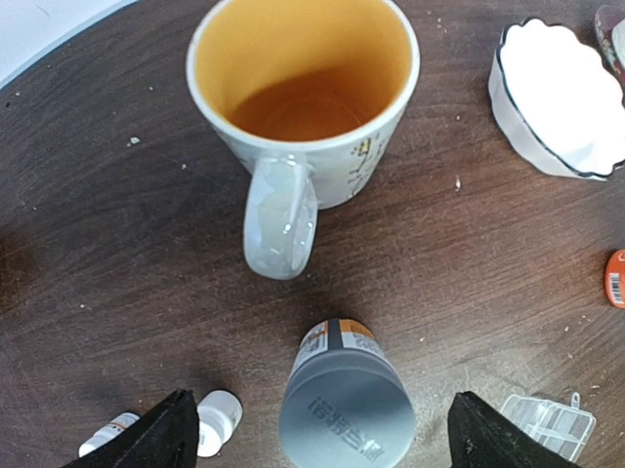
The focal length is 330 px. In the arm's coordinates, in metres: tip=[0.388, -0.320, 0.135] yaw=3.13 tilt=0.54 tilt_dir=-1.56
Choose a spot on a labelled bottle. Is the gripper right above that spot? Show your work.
Labelled bottle: at (348, 416)
Spot straight below the gripper: (325, 398)
Offset right in the picture ~ 0.008 m
Offset up in the picture ~ -0.007 m
Picture right, in the arm's axes = (cos(yaw), sin(yaw)) = (cos(3.13), sin(3.13)) = (-1.000, 0.012)
Picture up, in the arm's axes = (-sin(yaw), cos(yaw)) = (-0.012, -1.000)
Move = offset right * picture right + offset up * picture up = 0.008 * (-1.000, 0.012) + (-0.007) * (-0.012, -1.000) = (-0.008, 0.007) m
New position = tip + move = (0.388, -0.320) + (-0.008, 0.007) = (0.380, -0.313) m
Length of the move = sqrt((-0.008)**2 + 0.007**2) = 0.011 m
Lined up (within 0.02 m)? 0.011 < 0.02, so yes
